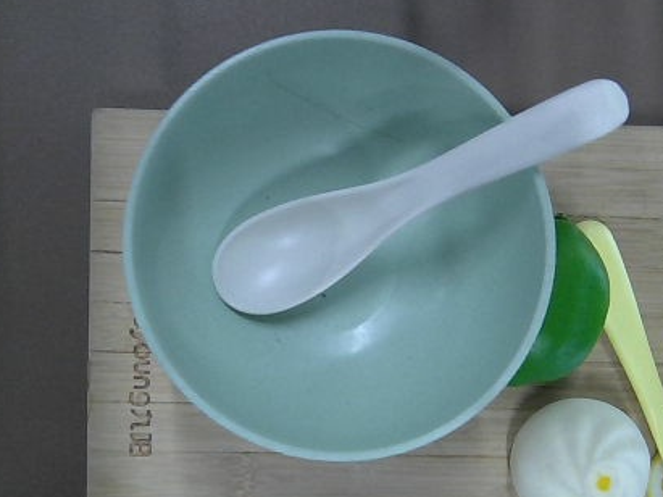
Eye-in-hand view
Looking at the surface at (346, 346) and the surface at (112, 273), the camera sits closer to the surface at (346, 346).
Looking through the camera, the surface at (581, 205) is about 0.350 metres away.
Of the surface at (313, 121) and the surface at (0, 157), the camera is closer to the surface at (313, 121).
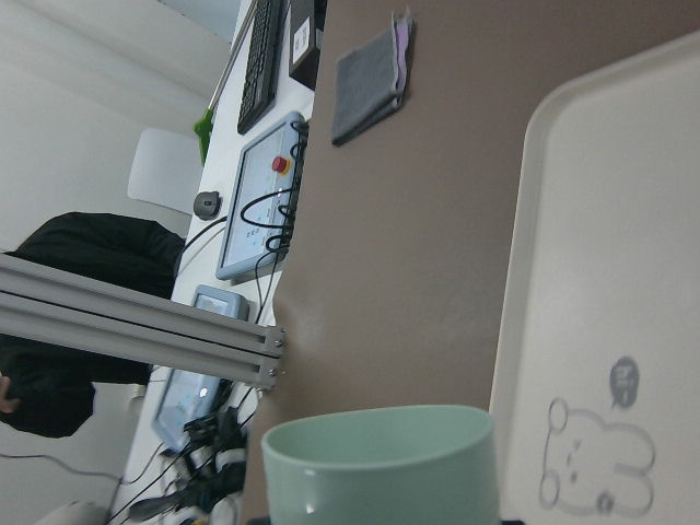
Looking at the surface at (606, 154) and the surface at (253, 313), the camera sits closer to the surface at (606, 154).
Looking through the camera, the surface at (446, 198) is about 0.452 metres away.
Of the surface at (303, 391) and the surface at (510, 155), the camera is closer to the surface at (510, 155).
